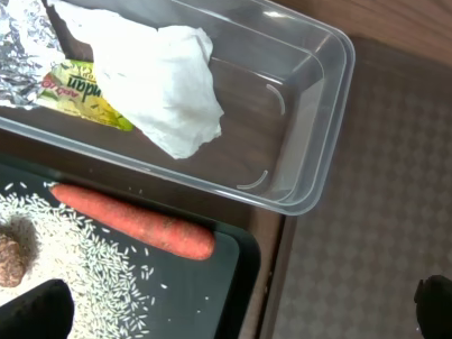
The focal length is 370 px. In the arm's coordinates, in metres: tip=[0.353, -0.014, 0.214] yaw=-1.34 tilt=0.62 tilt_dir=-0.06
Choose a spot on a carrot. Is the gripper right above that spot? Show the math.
Carrot: pixel (169, 234)
Where the gripper would land: (194, 242)
Gap right in the image ≈ -0.020 m
Gap up in the image ≈ 0.007 m
Image right, in the arm's axes = (cos(yaw), sin(yaw)) = (cos(-1.34), sin(-1.34)) = (0.229, -0.973)
Image up, in the arm's axes = (-sin(yaw), cos(yaw)) = (0.973, 0.229)
Move = gap right × image right + gap up × image up = -0.020 × (0.229, -0.973) + 0.007 × (0.973, 0.229) = (0.002, 0.021) m
New position = tip + move = (0.353, -0.014) + (0.002, 0.021) = (0.355, 0.007) m
Length of the move = √(0.002² + 0.021²) = 0.021 m
Lined up (within 0.02 m)? 0.021 ≥ 0.02, so no
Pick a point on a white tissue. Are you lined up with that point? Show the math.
White tissue: pixel (151, 73)
Where the gripper would land: (194, 242)
Gap right in the image ≈ -0.039 m
Gap up in the image ≈ 0.132 m
Image right, in the arm's axes = (cos(yaw), sin(yaw)) = (cos(-1.34), sin(-1.34)) = (0.229, -0.973)
Image up, in the arm's axes = (-sin(yaw), cos(yaw)) = (0.973, 0.229)
Move = gap right × image right + gap up × image up = -0.039 × (0.229, -0.973) + 0.132 × (0.973, 0.229) = (0.120, 0.068) m
New position = tip + move = (0.353, -0.014) + (0.120, 0.068) = (0.473, 0.054) m
Length of the move = √(0.120² + 0.068²) = 0.138 m
Lined up (within 0.02 m)? 0.138 ≥ 0.02, so no
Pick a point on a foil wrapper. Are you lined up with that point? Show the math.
Foil wrapper: pixel (15, 54)
Where the gripper would land: (194, 242)
Gap right in the image ≈ -0.144 m
Gap up in the image ≈ 0.144 m
Image right, in the arm's axes = (cos(yaw), sin(yaw)) = (cos(-1.34), sin(-1.34)) = (0.229, -0.973)
Image up, in the arm's axes = (-sin(yaw), cos(yaw)) = (0.973, 0.229)
Move = gap right × image right + gap up × image up = -0.144 × (0.229, -0.973) + 0.144 × (0.973, 0.229) = (0.107, 0.173) m
New position = tip + move = (0.353, -0.014) + (0.107, 0.173) = (0.460, 0.159) m
Length of the move = √(0.107² + 0.173²) = 0.203 m
Lined up (within 0.02 m)? 0.203 ≥ 0.02, so no
